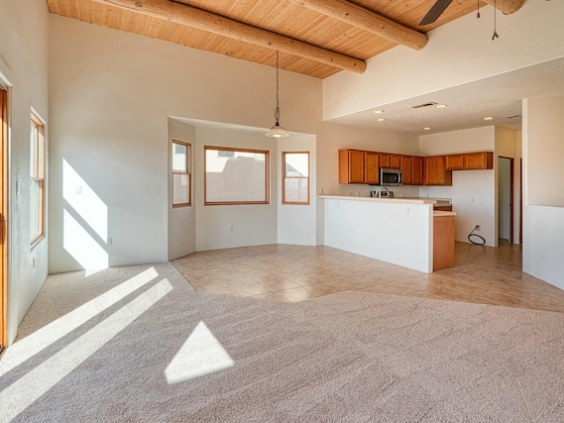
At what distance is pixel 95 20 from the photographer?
14.6ft

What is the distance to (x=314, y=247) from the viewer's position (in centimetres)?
676

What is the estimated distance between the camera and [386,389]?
76.2 inches

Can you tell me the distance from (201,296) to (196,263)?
1.78m

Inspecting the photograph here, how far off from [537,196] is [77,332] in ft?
20.1

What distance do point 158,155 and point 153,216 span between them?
0.99 metres

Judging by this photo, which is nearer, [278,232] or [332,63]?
[332,63]

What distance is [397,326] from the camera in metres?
2.84

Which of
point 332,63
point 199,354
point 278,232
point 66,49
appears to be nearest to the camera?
point 199,354

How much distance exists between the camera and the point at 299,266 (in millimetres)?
5086

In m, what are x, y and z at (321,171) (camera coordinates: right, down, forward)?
(0.85, -0.86, 6.88)

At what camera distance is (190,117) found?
17.5ft

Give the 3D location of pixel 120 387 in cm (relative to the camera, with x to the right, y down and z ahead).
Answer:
(-99, 108, 192)

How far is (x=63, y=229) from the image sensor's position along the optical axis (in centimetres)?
452

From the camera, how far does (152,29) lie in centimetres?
474

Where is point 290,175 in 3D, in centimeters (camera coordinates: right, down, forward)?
(20, -80, 710)

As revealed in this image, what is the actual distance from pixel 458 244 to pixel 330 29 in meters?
5.57

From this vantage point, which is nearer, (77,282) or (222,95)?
(77,282)

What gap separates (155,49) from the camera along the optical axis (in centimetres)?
501

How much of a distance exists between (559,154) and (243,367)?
5444 millimetres

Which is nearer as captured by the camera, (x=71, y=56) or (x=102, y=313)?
(x=102, y=313)

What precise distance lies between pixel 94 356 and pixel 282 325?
148cm

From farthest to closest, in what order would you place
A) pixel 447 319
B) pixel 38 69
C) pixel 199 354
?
1. pixel 38 69
2. pixel 447 319
3. pixel 199 354
